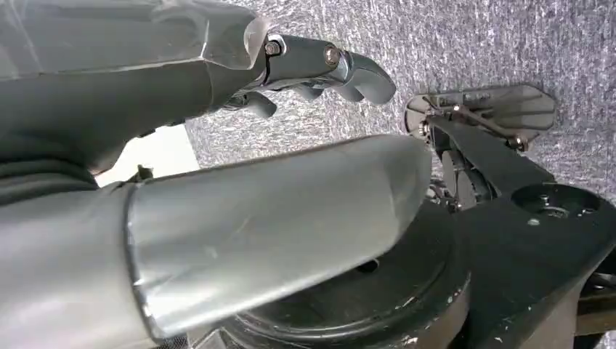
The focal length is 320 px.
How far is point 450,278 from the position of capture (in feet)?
0.37

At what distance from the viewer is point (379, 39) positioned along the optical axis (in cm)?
60.5

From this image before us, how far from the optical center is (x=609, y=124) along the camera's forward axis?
46.4 cm

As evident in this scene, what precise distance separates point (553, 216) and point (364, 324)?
0.17 meters

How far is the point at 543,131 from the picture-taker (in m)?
0.50

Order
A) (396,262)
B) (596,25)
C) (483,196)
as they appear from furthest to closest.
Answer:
(596,25)
(483,196)
(396,262)

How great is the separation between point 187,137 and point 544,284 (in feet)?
3.54

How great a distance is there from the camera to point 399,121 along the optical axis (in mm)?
649

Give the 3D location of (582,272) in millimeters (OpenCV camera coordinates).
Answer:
(137, 48, 155)

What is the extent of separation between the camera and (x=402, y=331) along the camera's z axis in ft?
0.32

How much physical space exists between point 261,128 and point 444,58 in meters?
0.49

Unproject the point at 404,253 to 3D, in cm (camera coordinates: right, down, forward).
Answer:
(3.7, 2.9, 12.0)

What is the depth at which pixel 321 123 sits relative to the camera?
29.88 inches

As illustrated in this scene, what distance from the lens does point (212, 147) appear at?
103.5 centimetres

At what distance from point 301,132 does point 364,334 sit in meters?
0.73

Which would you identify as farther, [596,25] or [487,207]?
[596,25]

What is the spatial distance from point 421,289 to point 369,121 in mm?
609

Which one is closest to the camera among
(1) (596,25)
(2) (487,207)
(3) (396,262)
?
(3) (396,262)

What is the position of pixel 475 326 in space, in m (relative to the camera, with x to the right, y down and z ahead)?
(0.071, 0.063, 0.131)

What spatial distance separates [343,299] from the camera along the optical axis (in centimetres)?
10.6

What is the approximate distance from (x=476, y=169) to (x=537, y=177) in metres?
0.06

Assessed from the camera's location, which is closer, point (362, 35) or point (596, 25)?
point (596, 25)

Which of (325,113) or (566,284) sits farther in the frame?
(325,113)
